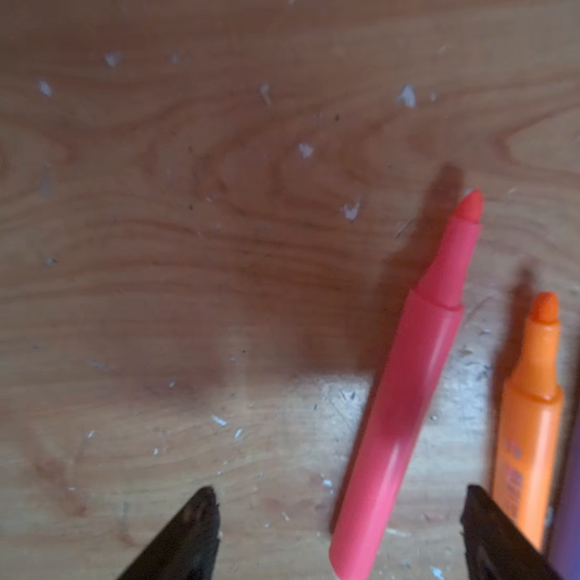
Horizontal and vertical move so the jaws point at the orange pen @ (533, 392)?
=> Right: 0.05 m, up: 0.02 m.
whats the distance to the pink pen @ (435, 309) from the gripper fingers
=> 0.06 m.
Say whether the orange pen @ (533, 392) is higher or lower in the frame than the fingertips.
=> Higher.
